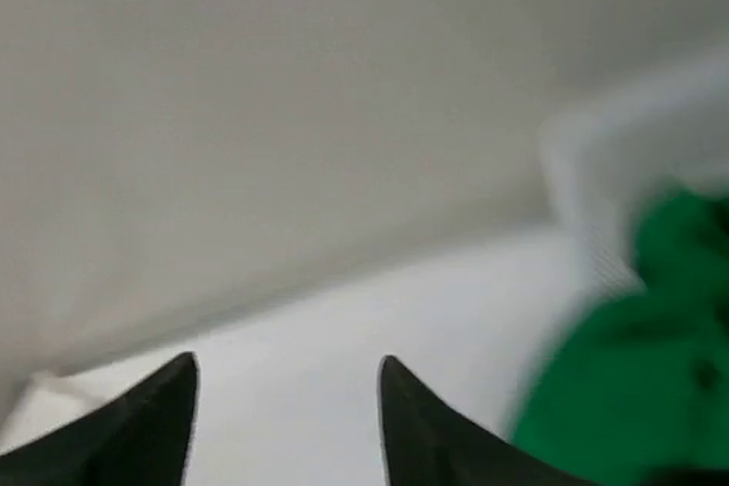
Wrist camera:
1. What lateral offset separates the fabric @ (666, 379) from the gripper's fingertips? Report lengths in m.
Close to 0.23 m right.
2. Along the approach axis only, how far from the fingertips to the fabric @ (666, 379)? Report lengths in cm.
Still 12 cm.
